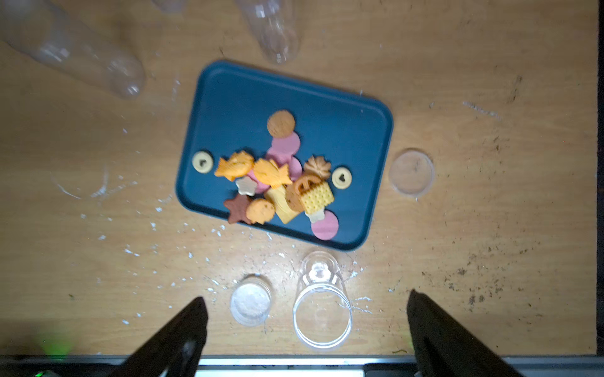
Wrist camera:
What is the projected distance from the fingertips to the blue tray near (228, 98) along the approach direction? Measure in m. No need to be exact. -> About 0.30 m.
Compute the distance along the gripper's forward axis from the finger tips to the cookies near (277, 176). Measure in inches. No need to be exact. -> About 9 in.
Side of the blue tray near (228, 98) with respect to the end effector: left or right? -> Left.
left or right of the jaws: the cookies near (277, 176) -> Left.
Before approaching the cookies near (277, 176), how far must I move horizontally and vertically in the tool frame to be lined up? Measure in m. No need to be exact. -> Left by 0.04 m, down by 0.04 m.
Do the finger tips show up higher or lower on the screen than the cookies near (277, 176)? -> Lower.
